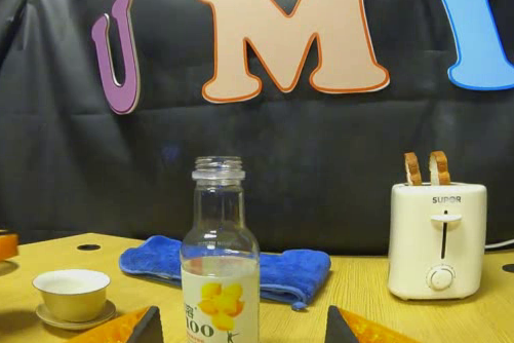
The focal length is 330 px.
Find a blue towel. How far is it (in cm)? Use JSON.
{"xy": [294, 270], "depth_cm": 47.4}
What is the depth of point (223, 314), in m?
0.237
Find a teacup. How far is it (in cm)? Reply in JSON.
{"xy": [71, 289], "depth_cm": 30.7}
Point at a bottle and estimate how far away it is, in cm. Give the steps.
Pixel: (222, 250)
Opposite edges: (181, 266), (258, 265)
Span in the image = √((258 - 181)² + (266 - 265)²) = 77 px
True span ≈ 6.1 cm
Depth = focal length · true span / span in the image = 330 · 6.1 / 77 = 26.1 cm
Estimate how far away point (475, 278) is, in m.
0.355
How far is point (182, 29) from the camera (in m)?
0.727
